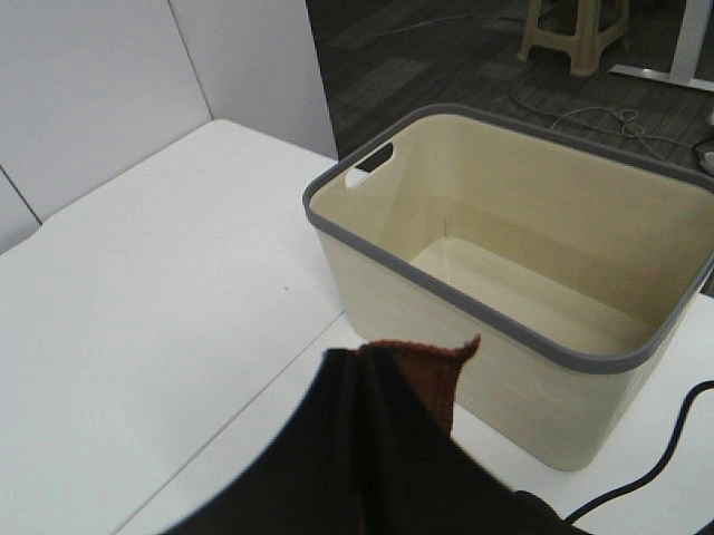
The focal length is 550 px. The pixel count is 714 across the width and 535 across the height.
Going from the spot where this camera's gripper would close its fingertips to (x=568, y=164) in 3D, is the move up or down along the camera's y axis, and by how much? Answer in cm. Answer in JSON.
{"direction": "up", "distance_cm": 11.7}

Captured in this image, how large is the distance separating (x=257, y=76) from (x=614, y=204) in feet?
3.025

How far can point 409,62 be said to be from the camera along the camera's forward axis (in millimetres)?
2878

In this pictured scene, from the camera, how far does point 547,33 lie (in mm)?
2530

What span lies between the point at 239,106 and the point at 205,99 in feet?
0.333

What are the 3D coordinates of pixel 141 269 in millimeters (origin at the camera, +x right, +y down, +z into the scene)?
(-329, 40, 853)

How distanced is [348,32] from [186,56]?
2.394 metres

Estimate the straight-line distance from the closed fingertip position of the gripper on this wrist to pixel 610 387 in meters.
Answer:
0.355

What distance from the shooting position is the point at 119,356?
0.729m

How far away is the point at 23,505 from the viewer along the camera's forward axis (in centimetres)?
59.4

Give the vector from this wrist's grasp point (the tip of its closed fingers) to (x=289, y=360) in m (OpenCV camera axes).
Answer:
(-0.081, 0.114, 0.561)

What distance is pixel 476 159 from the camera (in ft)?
2.255

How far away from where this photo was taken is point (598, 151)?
1.874ft

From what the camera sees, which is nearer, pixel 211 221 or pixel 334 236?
pixel 334 236

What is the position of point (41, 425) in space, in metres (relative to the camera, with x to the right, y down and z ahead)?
(-0.376, 0.219, 0.667)

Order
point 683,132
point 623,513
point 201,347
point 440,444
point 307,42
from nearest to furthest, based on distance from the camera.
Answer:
point 440,444
point 623,513
point 201,347
point 307,42
point 683,132

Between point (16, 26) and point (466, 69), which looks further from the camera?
point (466, 69)

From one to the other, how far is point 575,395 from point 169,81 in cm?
95.4

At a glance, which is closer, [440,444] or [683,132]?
[440,444]

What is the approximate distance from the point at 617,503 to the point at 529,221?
31.7 cm

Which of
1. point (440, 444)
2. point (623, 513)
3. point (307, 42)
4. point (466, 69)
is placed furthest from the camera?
point (466, 69)

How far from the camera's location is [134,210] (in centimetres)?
97.3

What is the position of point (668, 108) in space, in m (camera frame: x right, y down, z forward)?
(1.244, -0.533, 2.202)

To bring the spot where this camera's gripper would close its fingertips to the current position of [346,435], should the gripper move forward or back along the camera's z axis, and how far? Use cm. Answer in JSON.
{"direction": "back", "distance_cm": 3.8}

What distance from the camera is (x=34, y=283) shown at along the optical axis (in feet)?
2.845

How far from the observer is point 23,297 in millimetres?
846

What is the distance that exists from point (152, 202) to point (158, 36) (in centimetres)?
32.0
